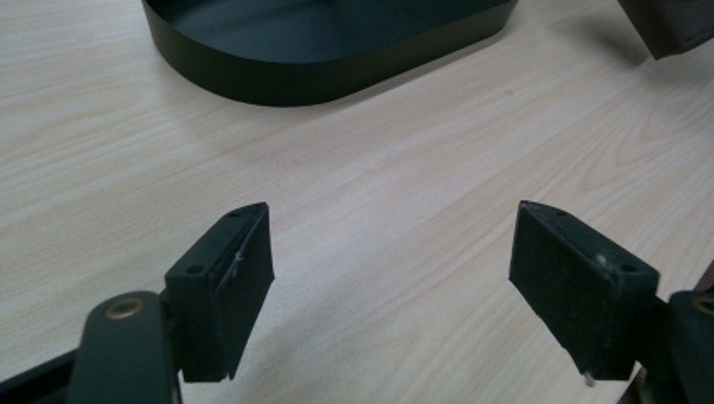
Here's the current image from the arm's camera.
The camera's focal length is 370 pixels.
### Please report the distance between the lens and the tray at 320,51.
From where the picture was taken, the tray at 320,51 is about 9.2 inches away.

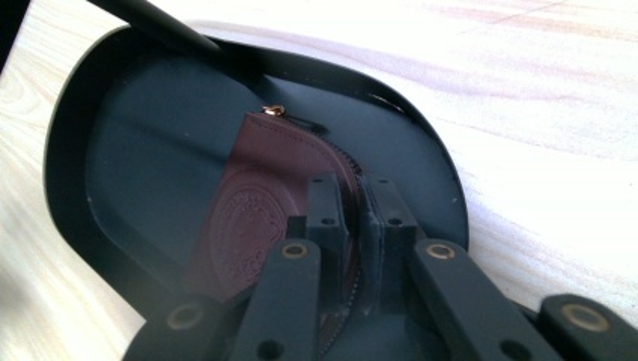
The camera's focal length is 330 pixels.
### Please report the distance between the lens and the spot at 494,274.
From where the picture was taken, the spot at 494,274 is about 5.1 inches away.

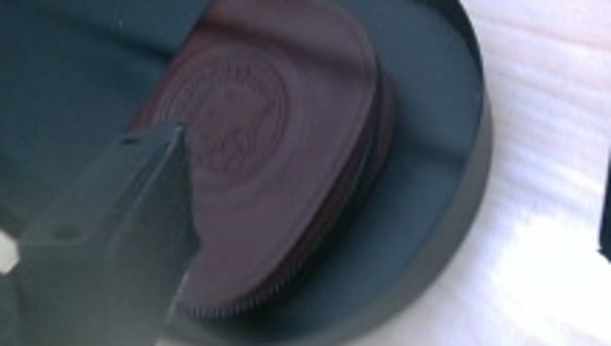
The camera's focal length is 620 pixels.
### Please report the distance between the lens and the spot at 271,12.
From where the picture was taken, the spot at 271,12 is about 8.4 inches away.

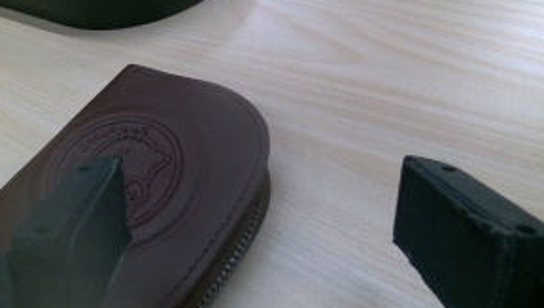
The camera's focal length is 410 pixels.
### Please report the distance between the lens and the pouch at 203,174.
From where the picture was taken, the pouch at 203,174 is about 5.4 inches away.

